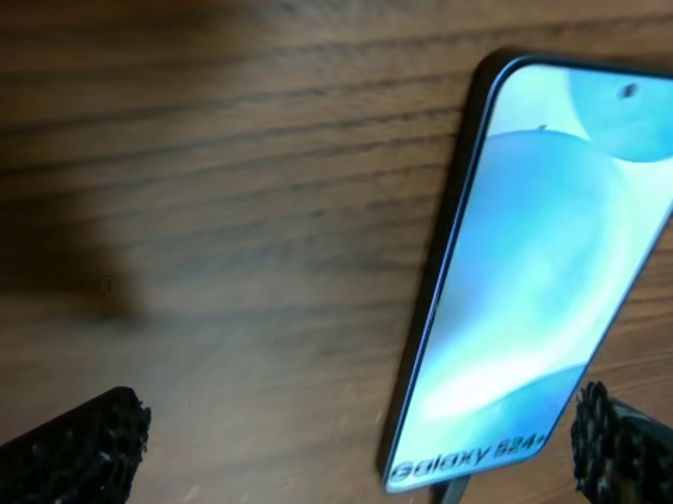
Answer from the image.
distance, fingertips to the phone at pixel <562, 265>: 76 mm
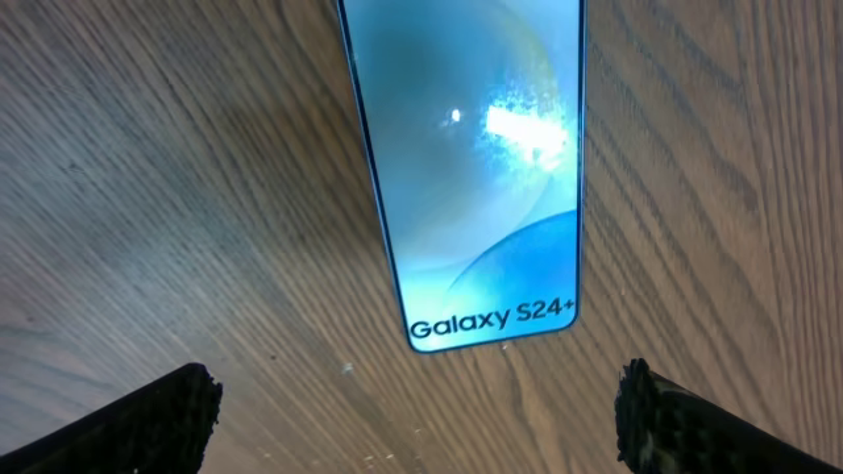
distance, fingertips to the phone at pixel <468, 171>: 81 mm
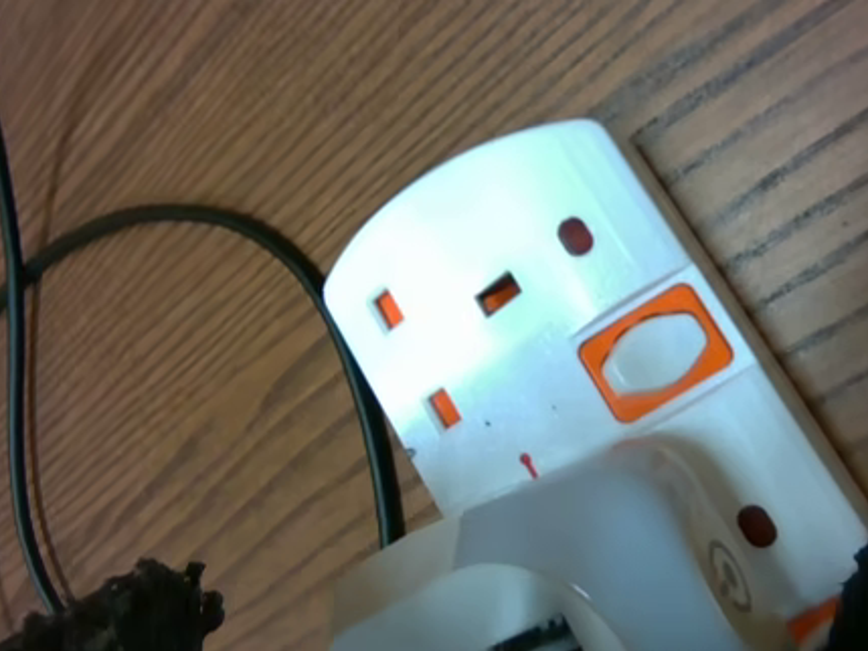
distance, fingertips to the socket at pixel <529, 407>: 33 mm
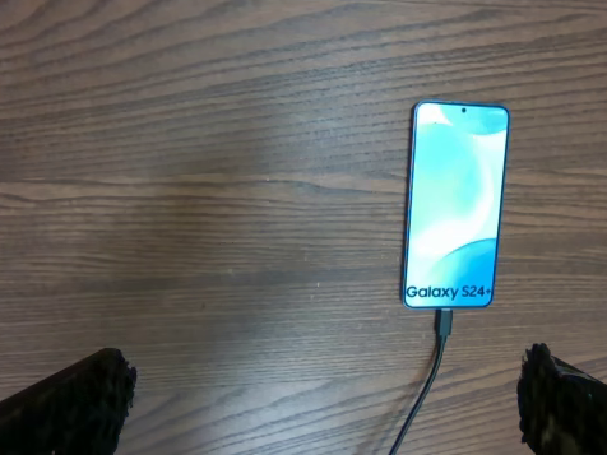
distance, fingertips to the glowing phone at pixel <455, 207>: 246 mm
